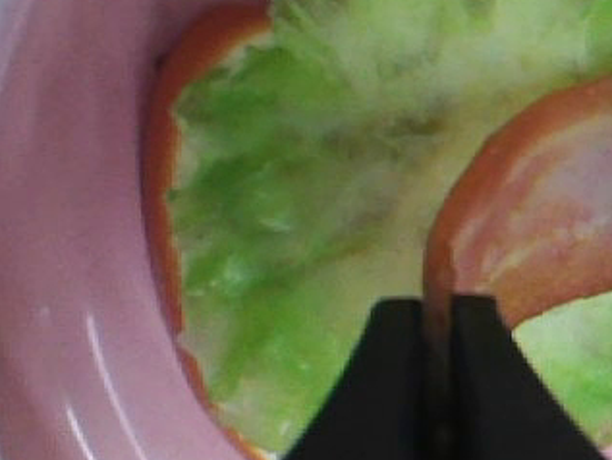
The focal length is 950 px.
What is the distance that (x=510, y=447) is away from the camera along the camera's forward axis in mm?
84

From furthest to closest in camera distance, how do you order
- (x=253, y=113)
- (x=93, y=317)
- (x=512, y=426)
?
(x=93, y=317)
(x=253, y=113)
(x=512, y=426)

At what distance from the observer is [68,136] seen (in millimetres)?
160

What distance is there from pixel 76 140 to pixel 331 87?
4.3 cm

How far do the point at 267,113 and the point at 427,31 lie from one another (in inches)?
1.20

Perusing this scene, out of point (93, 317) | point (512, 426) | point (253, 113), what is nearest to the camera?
point (512, 426)

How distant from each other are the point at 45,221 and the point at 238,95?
0.038 m

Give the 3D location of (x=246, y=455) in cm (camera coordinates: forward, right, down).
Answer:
(17.8, -1.0, 3.9)

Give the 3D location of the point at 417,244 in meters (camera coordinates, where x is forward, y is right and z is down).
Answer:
(0.159, 0.019, 0.003)

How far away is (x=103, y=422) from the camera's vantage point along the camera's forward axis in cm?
17.6

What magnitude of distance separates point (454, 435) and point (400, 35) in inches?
3.06

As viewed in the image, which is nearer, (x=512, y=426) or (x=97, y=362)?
(x=512, y=426)

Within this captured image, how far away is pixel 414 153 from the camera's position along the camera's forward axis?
0.155 metres

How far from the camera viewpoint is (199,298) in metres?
0.160

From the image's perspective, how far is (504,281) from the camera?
0.479 feet

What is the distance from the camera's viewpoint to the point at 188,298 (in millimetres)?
160

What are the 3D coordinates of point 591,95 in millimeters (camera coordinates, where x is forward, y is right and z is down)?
(155, 48, -22)

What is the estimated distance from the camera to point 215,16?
0.163 metres

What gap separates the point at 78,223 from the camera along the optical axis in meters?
0.167

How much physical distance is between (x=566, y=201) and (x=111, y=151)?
0.077 metres

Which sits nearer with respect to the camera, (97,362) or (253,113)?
(253,113)

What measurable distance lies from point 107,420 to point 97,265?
0.088ft

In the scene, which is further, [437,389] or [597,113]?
[597,113]
